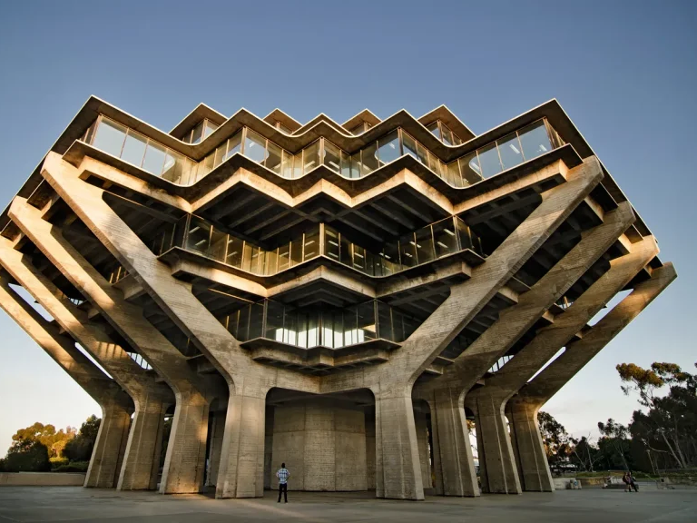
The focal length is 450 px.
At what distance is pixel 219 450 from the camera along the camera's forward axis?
31.3 meters

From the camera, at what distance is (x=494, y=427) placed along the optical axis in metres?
26.8

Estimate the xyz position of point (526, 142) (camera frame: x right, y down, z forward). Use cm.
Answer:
(816, -549, 2107)

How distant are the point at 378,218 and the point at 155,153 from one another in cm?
1151

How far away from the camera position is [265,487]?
28.8m

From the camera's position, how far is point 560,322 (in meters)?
26.4

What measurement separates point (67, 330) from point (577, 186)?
27.3 m

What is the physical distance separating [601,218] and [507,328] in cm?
686

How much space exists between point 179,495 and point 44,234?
1400 cm

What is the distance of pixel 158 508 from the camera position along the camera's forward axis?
42.5ft

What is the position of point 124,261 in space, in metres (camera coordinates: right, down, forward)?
(-9.82, 0.02, 19.07)

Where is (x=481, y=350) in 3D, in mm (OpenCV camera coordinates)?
(6991, 4734, 24120)

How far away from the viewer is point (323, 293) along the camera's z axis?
23009mm

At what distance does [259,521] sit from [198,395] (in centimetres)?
1533

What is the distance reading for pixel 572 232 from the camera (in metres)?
23.7

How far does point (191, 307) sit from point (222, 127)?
8.69 meters

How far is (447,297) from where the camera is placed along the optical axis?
22.9 metres

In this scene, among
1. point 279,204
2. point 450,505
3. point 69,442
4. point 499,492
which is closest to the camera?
point 450,505

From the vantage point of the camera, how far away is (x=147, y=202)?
20423 mm

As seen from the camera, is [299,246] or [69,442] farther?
[69,442]

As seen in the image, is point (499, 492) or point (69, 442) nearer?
point (499, 492)

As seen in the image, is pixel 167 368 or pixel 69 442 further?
pixel 69 442

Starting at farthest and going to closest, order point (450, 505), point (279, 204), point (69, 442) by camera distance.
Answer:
point (69, 442), point (279, 204), point (450, 505)
